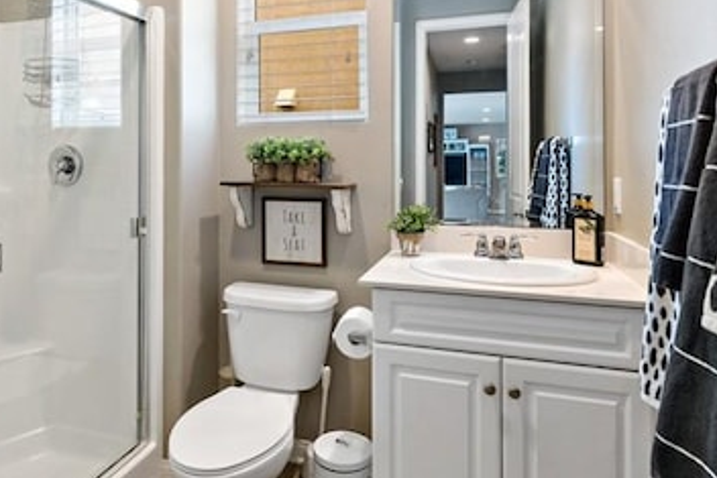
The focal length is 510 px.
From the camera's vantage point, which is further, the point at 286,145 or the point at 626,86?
the point at 286,145

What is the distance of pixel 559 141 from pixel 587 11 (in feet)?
1.55

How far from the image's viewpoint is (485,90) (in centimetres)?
198

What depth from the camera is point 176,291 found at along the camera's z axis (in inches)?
80.1

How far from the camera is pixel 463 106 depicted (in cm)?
200

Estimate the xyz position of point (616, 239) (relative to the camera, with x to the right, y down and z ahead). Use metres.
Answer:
(0.83, -0.02, 1.83)

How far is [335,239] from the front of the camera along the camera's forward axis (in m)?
2.15

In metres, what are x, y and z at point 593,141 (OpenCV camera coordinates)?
(0.81, -0.36, 1.88)

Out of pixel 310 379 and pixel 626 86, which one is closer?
pixel 626 86

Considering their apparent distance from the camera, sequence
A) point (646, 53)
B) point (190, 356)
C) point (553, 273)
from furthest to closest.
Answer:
point (190, 356), point (553, 273), point (646, 53)

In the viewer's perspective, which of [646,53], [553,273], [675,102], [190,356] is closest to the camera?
[675,102]

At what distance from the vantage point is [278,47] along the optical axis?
83.0 inches

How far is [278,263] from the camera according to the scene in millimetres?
2204

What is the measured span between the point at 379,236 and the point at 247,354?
2.24ft

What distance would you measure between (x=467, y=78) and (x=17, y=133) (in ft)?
5.56

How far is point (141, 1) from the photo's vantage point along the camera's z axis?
74.2 inches

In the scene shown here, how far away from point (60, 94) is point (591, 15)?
1.98 metres

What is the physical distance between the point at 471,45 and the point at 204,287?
147 cm

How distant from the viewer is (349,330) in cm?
181

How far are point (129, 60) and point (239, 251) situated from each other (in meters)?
0.92

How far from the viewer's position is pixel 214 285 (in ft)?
7.42

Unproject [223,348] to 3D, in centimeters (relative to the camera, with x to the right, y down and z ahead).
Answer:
(-61, 47, 231)

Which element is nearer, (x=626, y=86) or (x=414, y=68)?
(x=626, y=86)
